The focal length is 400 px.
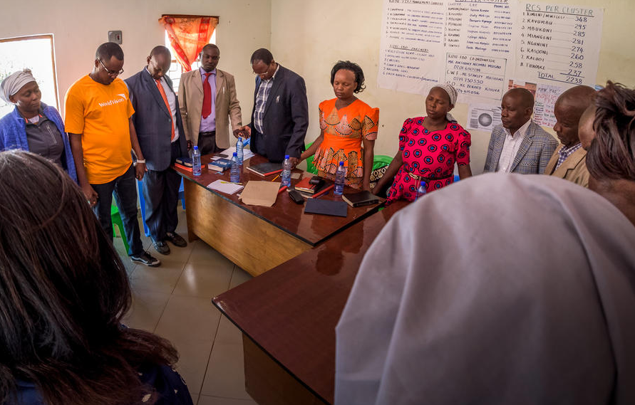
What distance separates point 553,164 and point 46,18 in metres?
4.95

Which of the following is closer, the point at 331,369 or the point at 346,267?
the point at 331,369

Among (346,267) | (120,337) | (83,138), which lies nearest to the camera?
(120,337)

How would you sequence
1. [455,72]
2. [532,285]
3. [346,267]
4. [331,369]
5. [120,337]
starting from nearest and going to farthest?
[532,285] → [120,337] → [331,369] → [346,267] → [455,72]

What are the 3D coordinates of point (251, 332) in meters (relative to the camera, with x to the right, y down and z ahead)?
(-0.29, 0.55, 1.75)

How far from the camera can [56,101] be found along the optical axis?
4.44 metres

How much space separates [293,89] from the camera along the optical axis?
413cm

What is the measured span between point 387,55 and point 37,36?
3.98 metres

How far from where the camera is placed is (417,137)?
3.23 m

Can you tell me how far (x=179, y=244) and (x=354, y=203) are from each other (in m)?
2.04

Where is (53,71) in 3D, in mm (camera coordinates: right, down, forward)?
(-2957, -1470, 4297)

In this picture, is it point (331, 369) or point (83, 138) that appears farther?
point (83, 138)

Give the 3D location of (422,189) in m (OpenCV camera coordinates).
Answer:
(0.75, -0.10, 2.92)

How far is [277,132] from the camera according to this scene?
4.26 m

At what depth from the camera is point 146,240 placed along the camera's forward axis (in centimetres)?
415

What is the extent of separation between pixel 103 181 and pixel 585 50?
4374 millimetres

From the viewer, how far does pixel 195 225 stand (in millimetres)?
3976

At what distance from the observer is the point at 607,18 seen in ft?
11.4

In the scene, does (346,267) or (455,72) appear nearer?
(346,267)

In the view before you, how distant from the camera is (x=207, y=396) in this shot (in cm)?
248

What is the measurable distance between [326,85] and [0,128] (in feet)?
13.4

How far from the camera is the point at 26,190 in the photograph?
2.37ft

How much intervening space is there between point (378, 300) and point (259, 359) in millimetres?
1839
